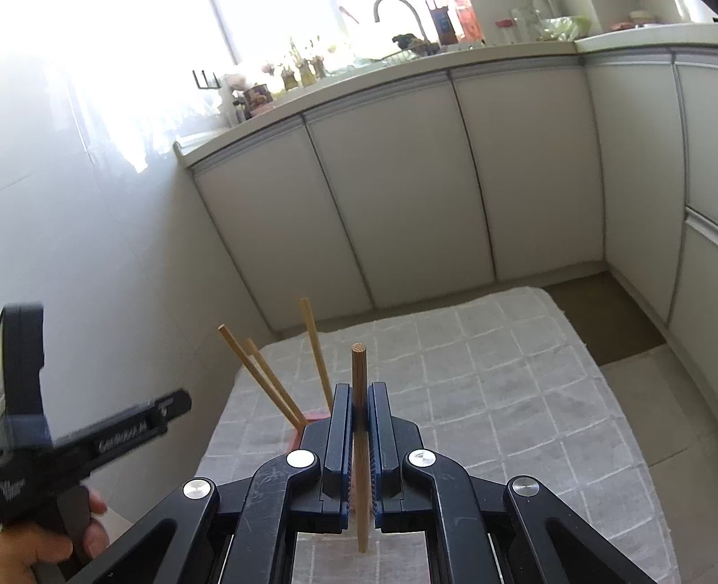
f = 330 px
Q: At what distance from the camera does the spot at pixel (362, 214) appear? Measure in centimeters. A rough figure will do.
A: ~89 cm
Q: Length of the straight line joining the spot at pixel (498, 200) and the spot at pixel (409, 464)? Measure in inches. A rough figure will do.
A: ~35 in
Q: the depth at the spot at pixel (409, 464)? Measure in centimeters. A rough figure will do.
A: ~6 cm
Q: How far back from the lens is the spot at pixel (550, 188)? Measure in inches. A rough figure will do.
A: ~31 in
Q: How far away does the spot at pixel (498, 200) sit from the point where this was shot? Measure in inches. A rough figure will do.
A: ~32 in
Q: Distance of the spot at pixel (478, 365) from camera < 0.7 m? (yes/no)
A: yes
